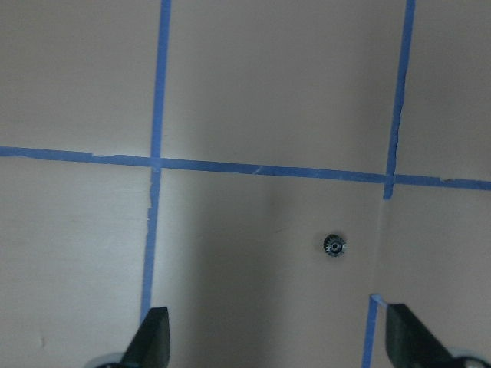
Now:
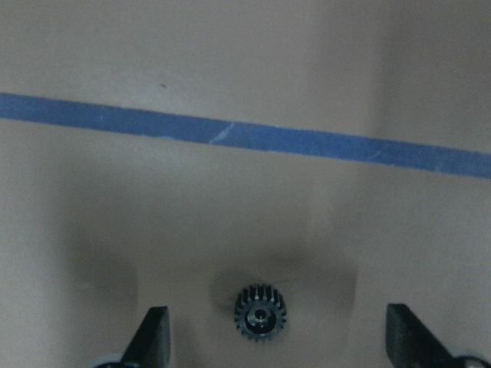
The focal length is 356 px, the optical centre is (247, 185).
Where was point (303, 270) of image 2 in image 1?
[292, 223]
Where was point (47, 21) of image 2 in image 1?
[190, 131]
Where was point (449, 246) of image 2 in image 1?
[348, 209]
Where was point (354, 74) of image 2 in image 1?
[305, 145]
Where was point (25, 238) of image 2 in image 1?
[176, 217]
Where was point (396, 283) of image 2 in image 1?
[330, 226]
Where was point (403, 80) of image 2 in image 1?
[323, 147]
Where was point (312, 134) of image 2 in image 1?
[291, 168]
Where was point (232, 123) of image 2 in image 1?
[260, 165]
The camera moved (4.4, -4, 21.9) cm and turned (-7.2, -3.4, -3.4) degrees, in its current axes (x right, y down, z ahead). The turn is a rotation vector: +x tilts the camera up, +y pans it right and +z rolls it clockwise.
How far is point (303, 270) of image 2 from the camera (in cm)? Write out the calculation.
Same point in image 1: (292, 223)
Lens distortion: small
Corrected for the turn = (292, 223) rotated by (7.2, 3.4, 3.4) degrees = (312, 182)
Shift in y = 182 − 270 = -88 px
Pixels from centre = 182 − 185 = -3 px
Depth = (focal length × move down − pixels from centre × move ahead) ÷ shift = (356 × (-4) − (-3) × 21.9) ÷ (-88) = (-1424 − (-65.7)) ÷ (-88) = -1358.3 ÷ (-88) = 15.4 cm
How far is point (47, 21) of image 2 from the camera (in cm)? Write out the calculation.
Same point in image 1: (190, 131)
Lens distortion: small
Corrected for the turn = (190, 131) rotated by (7.2, 3.4, 3.4) degrees = (215, 82)
Shift in x = 215 − 47 = 168 px
Pixels from centre = 215 − 247 = -32 px
Depth = (focal length × move right − pixels from centre × move ahead) ÷ shift = (356 × 4.4 − (-32) × 21.9) ÷ 168 = (1566.4 − (-700.8)) ÷ 168 = 2267.2 ÷ 168 = 13.5 cm
